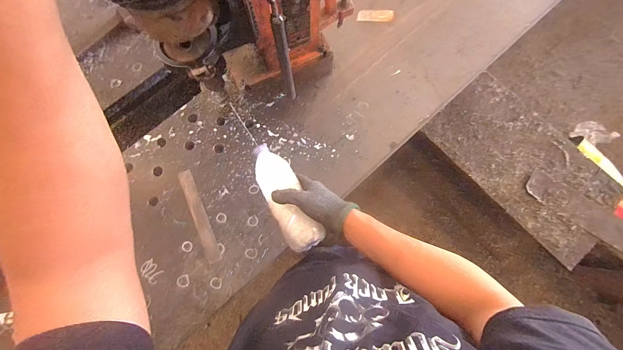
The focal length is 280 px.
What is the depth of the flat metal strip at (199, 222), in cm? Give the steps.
Edges: (182, 171), (216, 262)
Real size ≈ 22.7 cm
Size in pixels = √((216 − 182)² + (262 − 171)²) = 97 px
Depth = focal length × real size / size in pixels = 280 × 22.7 / 97 = 65.5 cm
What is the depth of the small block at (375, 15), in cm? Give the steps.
Edges: (357, 15), (394, 15)
Real size ≈ 10.1 cm
Size in pixels = 394 − 357 = 37 px
Depth = focal length × real size / size in pixels = 280 × 10.1 / 37 = 76.4 cm
